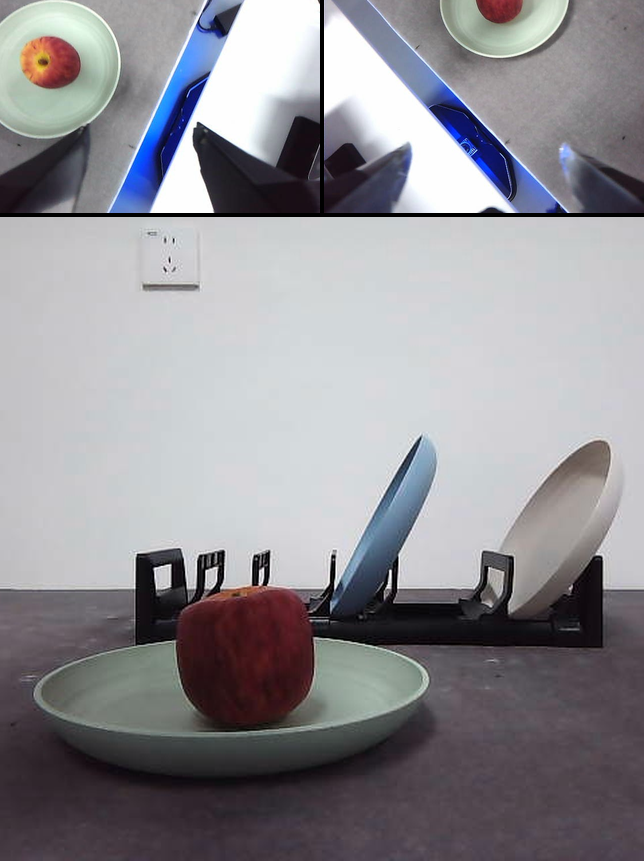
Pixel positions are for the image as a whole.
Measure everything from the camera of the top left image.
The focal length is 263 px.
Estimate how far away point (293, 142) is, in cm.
34.3
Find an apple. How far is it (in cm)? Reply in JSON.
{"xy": [50, 62], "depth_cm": 32.9}
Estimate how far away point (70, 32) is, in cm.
39.7
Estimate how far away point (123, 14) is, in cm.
40.3
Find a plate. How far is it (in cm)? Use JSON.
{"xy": [22, 106], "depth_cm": 37.8}
